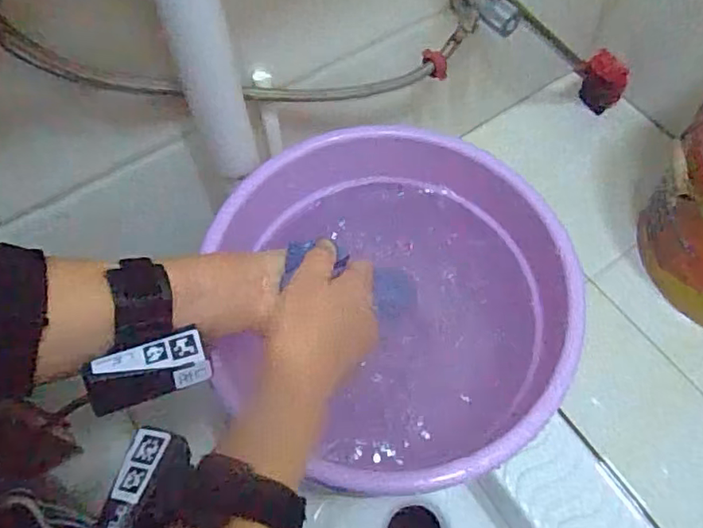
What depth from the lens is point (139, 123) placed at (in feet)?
1.736

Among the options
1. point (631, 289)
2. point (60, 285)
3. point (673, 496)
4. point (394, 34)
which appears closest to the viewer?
point (60, 285)

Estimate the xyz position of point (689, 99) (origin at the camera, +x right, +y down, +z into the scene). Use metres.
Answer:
(0.521, -0.253, 0.853)

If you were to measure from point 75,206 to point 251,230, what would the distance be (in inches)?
6.59

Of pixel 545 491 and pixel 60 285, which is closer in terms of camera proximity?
pixel 60 285

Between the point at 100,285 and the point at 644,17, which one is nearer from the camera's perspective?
the point at 100,285

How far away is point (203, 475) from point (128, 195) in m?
0.383

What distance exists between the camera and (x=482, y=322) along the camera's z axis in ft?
1.848

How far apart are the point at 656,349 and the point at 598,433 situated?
0.140 m

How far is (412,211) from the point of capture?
24.05 inches

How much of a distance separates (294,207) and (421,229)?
13.3 centimetres

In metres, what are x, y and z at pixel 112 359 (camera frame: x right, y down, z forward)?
(-0.141, 0.055, 0.361)

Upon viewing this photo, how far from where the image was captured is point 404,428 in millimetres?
509

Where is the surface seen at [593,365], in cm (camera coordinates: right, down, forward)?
(32.5, 13.4, 78.2)

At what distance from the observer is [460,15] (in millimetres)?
642

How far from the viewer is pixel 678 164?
675 millimetres

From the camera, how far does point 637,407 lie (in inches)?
29.84

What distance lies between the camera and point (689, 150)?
0.655m

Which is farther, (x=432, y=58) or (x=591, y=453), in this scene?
(x=591, y=453)

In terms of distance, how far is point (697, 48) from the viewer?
31.81 inches

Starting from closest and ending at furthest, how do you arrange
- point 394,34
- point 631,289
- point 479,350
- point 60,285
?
point 60,285 < point 479,350 < point 394,34 < point 631,289

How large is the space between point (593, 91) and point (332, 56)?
0.506 m

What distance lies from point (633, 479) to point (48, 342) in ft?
2.209
